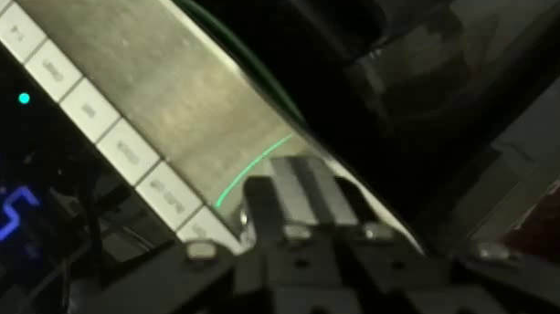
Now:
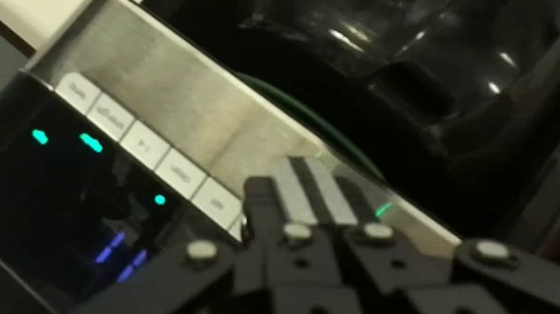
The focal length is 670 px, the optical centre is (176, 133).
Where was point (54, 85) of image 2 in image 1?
out of view
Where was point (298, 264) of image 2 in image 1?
on the gripper
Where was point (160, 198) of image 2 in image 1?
[28, 98]
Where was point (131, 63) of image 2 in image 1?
out of view
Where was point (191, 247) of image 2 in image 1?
on the gripper
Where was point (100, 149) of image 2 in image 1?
out of view
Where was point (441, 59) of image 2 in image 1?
out of view
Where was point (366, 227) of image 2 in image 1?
on the gripper
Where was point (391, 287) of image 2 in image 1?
on the gripper
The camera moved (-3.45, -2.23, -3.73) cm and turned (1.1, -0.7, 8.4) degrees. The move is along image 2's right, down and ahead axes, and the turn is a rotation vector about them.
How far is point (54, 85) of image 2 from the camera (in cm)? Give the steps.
In image 1: out of view, so can't triangulate
Depth ≈ 24.5 cm
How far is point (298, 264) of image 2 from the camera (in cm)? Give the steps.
In image 1: it moves with the camera, so can't triangulate
Depth ≈ 12.0 cm
